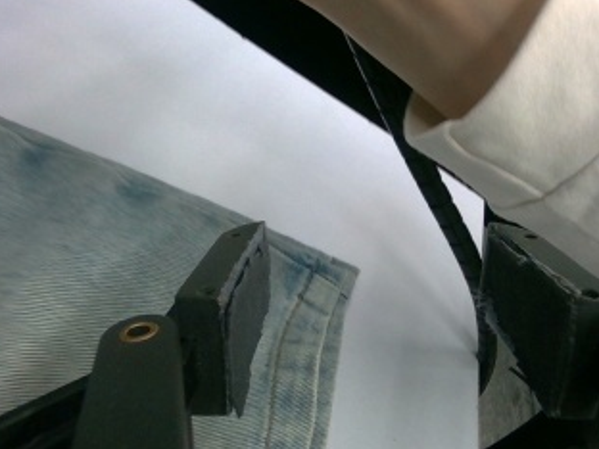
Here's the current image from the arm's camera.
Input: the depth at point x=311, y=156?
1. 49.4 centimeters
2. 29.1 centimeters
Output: 2
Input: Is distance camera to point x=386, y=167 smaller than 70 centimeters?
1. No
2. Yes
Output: 2
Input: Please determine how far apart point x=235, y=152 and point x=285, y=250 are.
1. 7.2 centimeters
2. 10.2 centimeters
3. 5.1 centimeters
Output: 1
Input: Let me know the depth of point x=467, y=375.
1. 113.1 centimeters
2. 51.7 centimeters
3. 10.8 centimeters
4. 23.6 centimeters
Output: 4
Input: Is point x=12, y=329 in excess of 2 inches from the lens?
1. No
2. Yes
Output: 2
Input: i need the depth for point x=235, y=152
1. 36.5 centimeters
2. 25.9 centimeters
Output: 2
